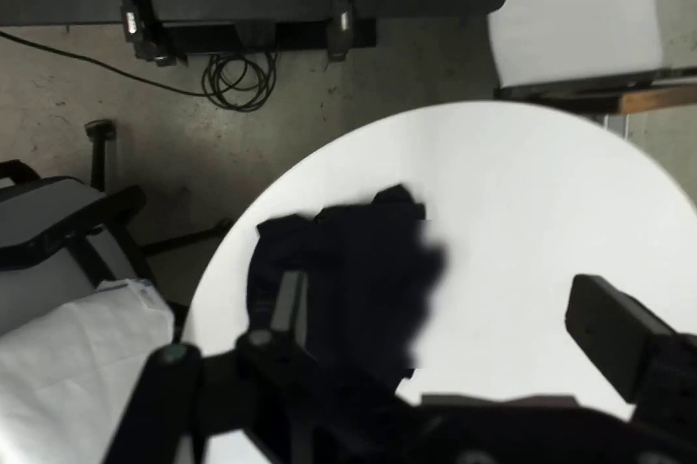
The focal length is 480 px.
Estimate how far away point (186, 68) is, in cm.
127.6
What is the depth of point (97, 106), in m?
1.278
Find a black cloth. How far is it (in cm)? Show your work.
Pixel: (366, 259)
Edges: (257, 245), (426, 295)
Apparent size = sqrt((426 - 257)^2 + (295 - 245)^2) = 176 px
Physical size: about 23.6 cm
Distance from the camera = focal length * physical size / apparent size = 480 * 23.6 / 176 = 64.4 cm
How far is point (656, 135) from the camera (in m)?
1.457
